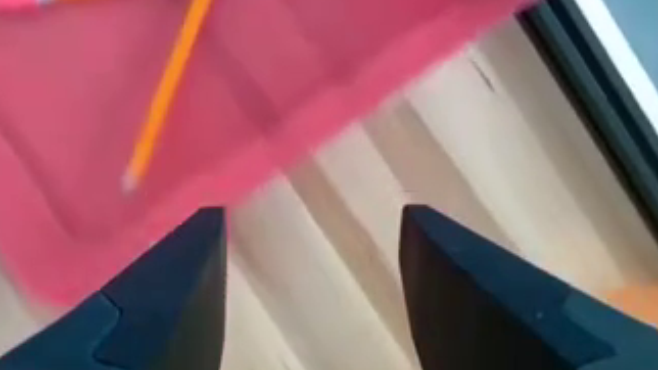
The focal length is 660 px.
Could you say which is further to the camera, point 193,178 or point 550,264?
point 550,264

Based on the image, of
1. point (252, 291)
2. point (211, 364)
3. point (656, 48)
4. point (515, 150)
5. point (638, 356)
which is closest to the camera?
point (638, 356)

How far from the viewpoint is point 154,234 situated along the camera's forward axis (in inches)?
12.08

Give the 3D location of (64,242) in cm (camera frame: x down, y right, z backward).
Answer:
(2.6, -12.2, -29.8)

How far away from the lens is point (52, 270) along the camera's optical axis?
29.7 centimetres

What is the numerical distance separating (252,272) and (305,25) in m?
0.121

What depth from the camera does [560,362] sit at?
2.59 inches

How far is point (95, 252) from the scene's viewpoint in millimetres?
301

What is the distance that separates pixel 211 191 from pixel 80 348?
251 mm

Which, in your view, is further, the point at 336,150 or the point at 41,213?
the point at 336,150

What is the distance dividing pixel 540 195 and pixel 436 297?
0.270 m

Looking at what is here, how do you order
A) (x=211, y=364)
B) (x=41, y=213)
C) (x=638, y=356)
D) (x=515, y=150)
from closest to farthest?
(x=638, y=356) → (x=211, y=364) → (x=41, y=213) → (x=515, y=150)

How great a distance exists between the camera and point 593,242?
0.357 metres

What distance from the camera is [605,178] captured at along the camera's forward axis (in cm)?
35.5

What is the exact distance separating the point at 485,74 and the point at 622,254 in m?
0.118

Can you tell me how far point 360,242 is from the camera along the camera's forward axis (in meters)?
0.330

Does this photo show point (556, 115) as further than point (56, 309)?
Yes

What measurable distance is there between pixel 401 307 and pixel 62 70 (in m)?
0.198

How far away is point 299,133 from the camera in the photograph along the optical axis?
0.317m

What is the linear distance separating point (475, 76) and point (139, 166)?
0.555ft

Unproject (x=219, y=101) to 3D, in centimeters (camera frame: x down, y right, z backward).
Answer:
(-4.0, -5.2, -30.8)

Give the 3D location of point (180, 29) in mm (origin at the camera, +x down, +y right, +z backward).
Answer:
(-72, -69, -299)

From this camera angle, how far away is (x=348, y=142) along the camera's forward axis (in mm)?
324
